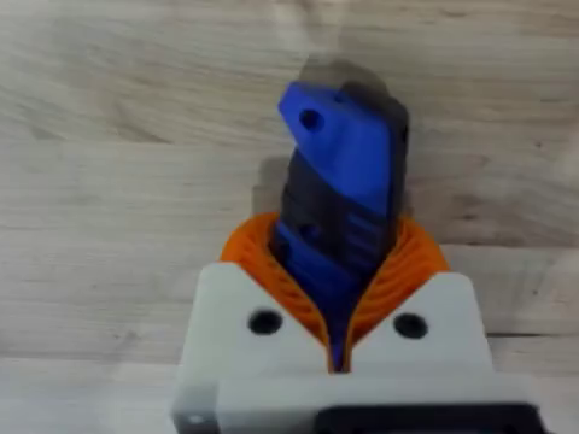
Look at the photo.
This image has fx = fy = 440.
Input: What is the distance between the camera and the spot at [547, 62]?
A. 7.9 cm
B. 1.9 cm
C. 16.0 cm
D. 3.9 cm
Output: C.
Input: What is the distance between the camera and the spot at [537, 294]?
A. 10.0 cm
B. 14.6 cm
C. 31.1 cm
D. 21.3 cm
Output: D.
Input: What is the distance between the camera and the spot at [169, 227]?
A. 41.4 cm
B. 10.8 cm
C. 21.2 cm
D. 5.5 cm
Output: C.
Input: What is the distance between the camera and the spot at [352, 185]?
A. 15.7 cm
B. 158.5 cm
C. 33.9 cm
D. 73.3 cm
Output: A.
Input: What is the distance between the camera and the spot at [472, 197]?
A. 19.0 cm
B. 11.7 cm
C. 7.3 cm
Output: A.
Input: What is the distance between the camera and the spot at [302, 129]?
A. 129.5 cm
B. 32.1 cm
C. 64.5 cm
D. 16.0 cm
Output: D.
